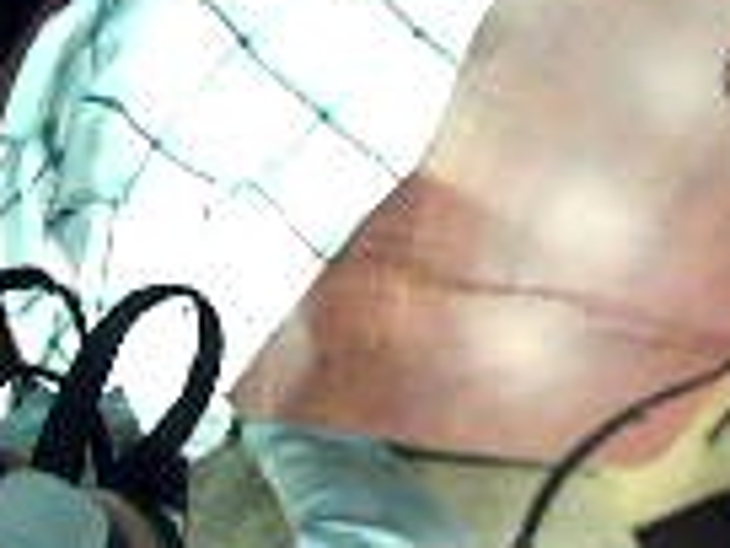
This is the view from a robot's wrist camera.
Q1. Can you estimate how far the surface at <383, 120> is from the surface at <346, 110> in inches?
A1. approximately 0.7 inches

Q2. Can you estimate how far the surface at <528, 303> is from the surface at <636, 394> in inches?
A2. approximately 5.7 inches

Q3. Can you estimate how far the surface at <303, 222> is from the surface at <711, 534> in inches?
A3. approximately 57.8 inches

